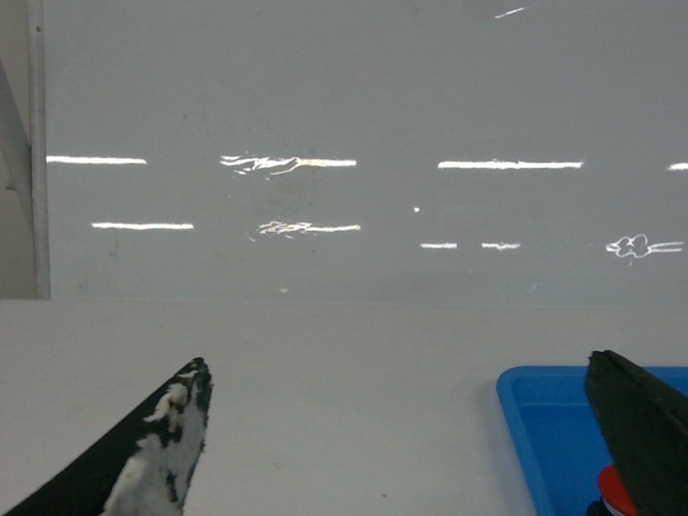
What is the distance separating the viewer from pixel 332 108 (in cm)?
59.7

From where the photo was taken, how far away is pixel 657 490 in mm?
81

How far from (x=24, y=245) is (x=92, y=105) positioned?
0.762 feet

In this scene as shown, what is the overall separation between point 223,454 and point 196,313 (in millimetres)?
239

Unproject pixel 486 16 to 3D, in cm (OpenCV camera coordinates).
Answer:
(16.9, -28.8, 57.0)

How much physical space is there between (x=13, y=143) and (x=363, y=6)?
467mm

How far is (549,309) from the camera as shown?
1.993ft

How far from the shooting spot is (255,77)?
0.596 m

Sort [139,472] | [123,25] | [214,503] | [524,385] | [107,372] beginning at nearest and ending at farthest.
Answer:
[139,472] < [214,503] < [524,385] < [107,372] < [123,25]

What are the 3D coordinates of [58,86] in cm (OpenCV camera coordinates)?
(-35.4, -21.4, 61.4)

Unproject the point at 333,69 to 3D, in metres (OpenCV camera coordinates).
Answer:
(-0.012, -0.228, 0.587)

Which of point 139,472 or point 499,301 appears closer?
point 139,472

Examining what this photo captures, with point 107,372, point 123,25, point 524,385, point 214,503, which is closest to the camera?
point 214,503

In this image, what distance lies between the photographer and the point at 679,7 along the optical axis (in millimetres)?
560

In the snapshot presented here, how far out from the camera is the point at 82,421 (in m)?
0.459

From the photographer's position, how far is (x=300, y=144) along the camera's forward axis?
1.998 feet

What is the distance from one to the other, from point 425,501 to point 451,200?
1.186ft

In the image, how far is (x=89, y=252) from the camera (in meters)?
0.642

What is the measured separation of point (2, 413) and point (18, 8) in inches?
19.42

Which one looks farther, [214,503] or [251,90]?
[251,90]

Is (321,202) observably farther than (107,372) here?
Yes

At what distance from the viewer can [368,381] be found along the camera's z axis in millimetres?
498

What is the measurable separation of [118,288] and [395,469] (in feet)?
1.458
